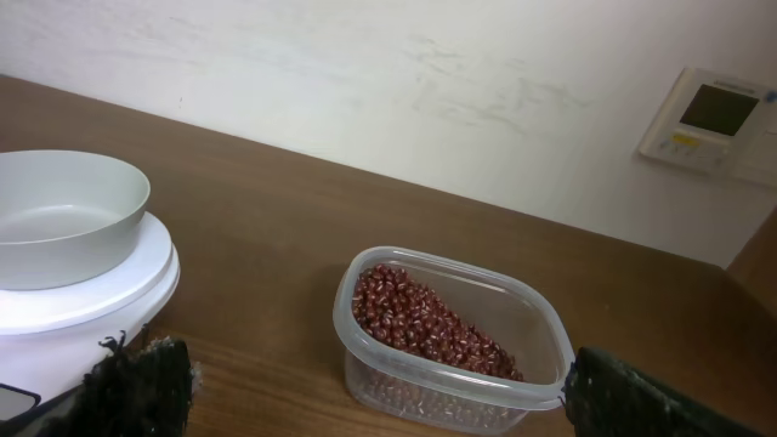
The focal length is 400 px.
Query: Relative to my gripper, is the white bowl at 74,193 on the left or the right?
Result: left
Query: What is the lateral distance, with direction, from the gripper tips to the scale at 61,319 in centimetres? Digits only. Use signs: + is right.
Result: -19.6
Query: Compute the distance along the gripper's forward axis from the finger tips to the scale at 61,319. Use centimetres. Digits only.
Result: 11.5
Query: How much does the wrist need to advance for the fingertips to be even with the white bowl at 74,193 in centimetres? Digits only.
Result: 21.3
